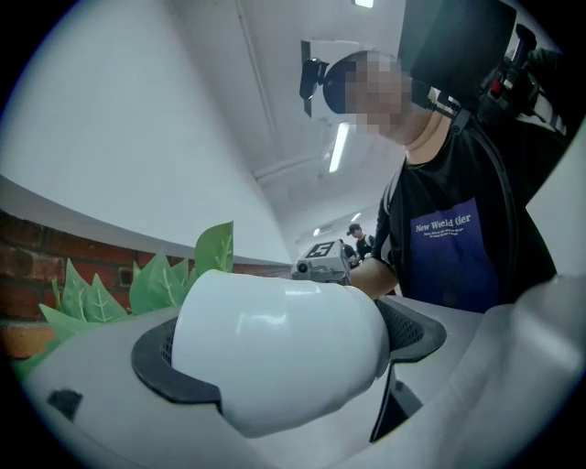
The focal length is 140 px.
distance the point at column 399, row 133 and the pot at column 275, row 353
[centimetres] 35 cm
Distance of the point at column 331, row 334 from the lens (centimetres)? 6 cm
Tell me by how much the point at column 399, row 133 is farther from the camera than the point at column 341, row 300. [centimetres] 11 cm
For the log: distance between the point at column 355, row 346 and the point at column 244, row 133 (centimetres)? 228 cm
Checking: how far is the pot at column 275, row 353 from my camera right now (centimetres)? 5 cm
